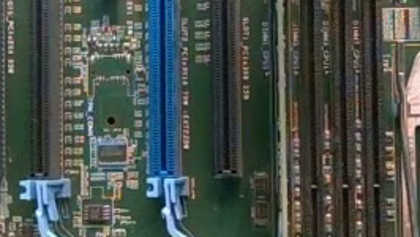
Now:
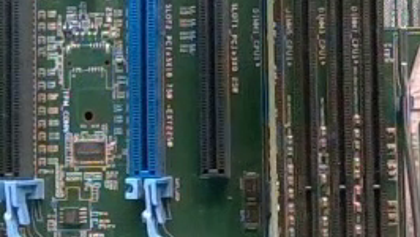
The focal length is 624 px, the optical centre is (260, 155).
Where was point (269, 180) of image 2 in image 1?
[278, 180]
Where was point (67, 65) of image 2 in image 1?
[91, 74]
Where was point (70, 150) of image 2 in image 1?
[94, 152]
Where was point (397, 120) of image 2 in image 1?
[395, 125]
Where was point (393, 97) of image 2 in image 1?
[391, 103]
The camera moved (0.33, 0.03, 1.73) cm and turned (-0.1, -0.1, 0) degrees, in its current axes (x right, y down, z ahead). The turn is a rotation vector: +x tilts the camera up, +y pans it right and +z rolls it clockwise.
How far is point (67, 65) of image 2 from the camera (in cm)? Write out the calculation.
Match in image 1: (91, 74)
Lens distortion: small
Corrected for the turn = (91, 74) rotated by (0.1, 0.1, 0) degrees = (92, 73)
Disparity in x = 92 − 67 = 25 px
Pixels from centre = 92 − 260 = -168 px
Depth = (focal length × move right − pixels from centre × move ahead) ÷ disparity = (624 × 0.33 − (-168) × 1.73) ÷ 25 = (205.92 − (-290.64)) ÷ 25 = 496.56 ÷ 25 = 19.9 cm
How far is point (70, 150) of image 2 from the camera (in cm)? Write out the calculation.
Match in image 1: (94, 152)
Lens distortion: small
Corrected for the turn = (94, 152) rotated by (0.1, 0.1, 0) degrees = (95, 151)
Disparity in x = 95 − 70 = 25 px
Pixels from centre = 95 − 260 = -165 px
Depth = (focal length × move right − pixels from centre × move ahead) ÷ disparity = (624 × 0.33 − (-165) × 1.73) ÷ 25 = (205.92 − (-285.45)) ÷ 25 = 491.37 ÷ 25 = 19.7 cm
